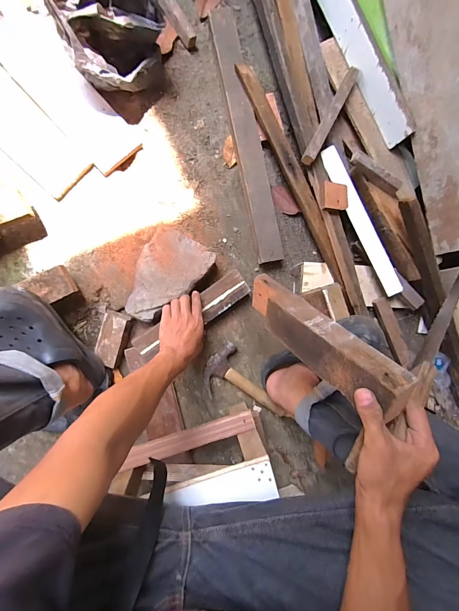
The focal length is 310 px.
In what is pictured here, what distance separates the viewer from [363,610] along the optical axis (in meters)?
0.306

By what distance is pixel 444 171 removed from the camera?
0.636 meters

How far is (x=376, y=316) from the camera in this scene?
0.725 m

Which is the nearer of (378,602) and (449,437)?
(378,602)

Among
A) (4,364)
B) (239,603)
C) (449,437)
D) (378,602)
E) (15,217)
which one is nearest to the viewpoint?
(378,602)

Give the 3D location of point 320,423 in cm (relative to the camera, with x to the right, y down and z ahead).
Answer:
(15.7, 20.4, 52.9)

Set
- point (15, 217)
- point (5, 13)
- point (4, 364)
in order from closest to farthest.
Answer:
point (4, 364) → point (15, 217) → point (5, 13)

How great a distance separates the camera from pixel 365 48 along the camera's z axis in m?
0.633

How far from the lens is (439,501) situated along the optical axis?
0.337m

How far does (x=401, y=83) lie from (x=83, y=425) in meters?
0.829

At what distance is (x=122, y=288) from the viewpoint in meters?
0.685

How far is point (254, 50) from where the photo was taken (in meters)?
0.707

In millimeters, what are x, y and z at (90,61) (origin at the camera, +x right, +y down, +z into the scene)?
(-257, -453, 567)

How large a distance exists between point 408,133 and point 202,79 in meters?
0.467

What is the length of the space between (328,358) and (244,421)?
1.000 ft

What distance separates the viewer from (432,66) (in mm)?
594

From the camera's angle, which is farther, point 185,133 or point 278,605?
point 185,133

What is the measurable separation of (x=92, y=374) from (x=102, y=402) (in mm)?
312

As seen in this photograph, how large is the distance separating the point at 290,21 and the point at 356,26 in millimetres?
138

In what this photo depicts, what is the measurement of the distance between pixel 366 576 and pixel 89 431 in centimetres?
31.9

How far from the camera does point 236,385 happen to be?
706 mm

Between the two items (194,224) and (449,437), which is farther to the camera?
(194,224)

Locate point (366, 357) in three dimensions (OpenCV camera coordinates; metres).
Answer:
(0.154, 0.059, 0.345)
